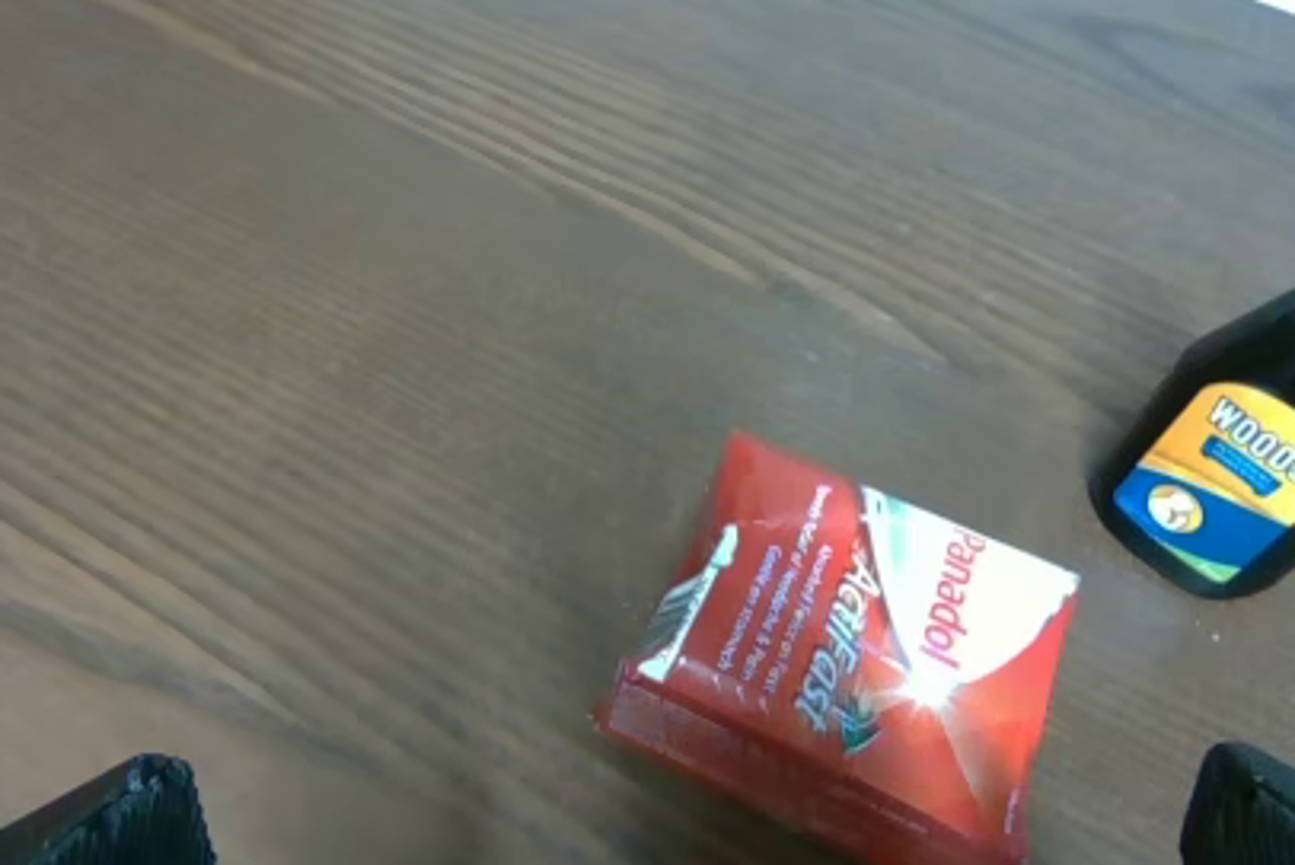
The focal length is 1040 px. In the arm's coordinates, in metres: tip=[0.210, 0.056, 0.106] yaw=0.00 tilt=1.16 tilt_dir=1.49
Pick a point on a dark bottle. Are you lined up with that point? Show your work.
Dark bottle: at (1261, 451)
Going straight down, the gripper lands: below the image
Offset right in the image ≈ 0.148 m
Offset up in the image ≈ 0.114 m
Image right, in the arm's axes = (cos(yaw), sin(yaw)) = (cos(0.00), sin(0.00)) = (1.000, 0.000)
Image up, in the arm's axes = (-sin(yaw), cos(yaw)) = (0.000, 1.000)
Move = offset right × image right + offset up × image up = 0.148 × (1.000, 0.000) + 0.114 × (0.000, 1.000) = (0.148, 0.114) m
Goal = tip + move = (0.210, 0.056) + (0.148, 0.114) = (0.358, 0.170) m
Distance to move = √(0.148² + 0.114²) = 0.187 m
Lined up (within 0.02 m)? 0.187 ≥ 0.02, so no
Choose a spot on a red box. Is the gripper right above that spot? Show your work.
Red box: at (837, 678)
Going straight down, the gripper lands: below the image
Offset right in the image ≈ 0.049 m
Offset up in the image ≈ 0.059 m
Image right, in the arm's axes = (cos(yaw), sin(yaw)) = (cos(0.00), sin(0.00)) = (1.000, 0.000)
Image up, in the arm's axes = (-sin(yaw), cos(yaw)) = (0.000, 1.000)
Move = offset right × image right + offset up × image up = 0.049 × (1.000, 0.000) + 0.059 × (0.000, 1.000) = (0.049, 0.059) m
Goal = tip + move = (0.210, 0.056) + (0.049, 0.059) = (0.259, 0.115) m
Distance to move = √(0.049² + 0.059²) = 0.077 m
Lined up (within 0.02 m)? 0.077 ≥ 0.02, so no
